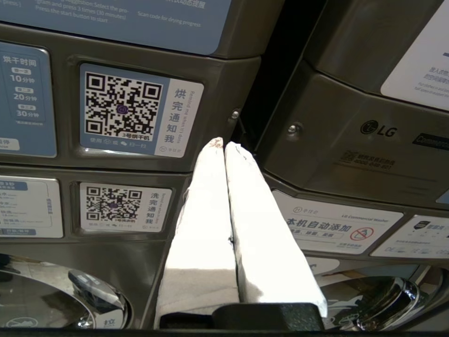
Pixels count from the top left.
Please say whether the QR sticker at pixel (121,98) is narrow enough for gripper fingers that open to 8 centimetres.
yes
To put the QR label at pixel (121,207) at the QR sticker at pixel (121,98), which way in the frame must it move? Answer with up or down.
up
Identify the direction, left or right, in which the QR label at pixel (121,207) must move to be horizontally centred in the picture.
right
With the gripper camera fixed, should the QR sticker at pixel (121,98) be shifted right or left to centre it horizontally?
right
